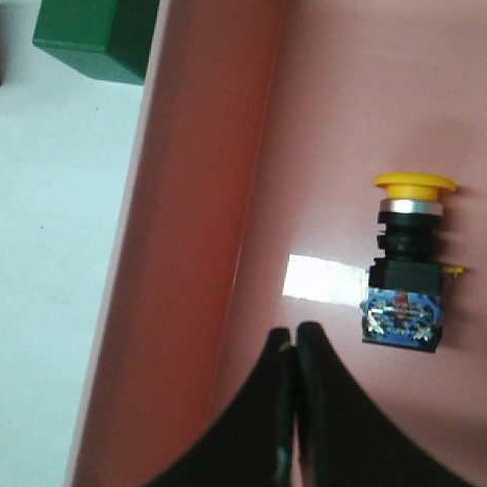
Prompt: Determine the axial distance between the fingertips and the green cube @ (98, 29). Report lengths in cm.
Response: 18.4

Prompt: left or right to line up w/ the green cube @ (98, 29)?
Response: left

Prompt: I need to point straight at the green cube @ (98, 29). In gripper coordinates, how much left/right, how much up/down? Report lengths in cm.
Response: left: 10.4, up: 7.2

